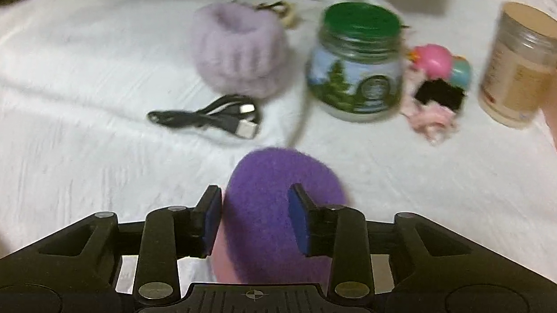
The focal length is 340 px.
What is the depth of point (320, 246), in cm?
9.7
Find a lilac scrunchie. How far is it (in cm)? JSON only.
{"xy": [241, 45], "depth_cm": 22.4}
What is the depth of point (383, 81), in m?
0.247
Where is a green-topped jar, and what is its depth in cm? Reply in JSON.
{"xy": [354, 69], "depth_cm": 24.4}
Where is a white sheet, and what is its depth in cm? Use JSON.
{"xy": [46, 156], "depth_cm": 26.2}
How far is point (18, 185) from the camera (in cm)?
23.7
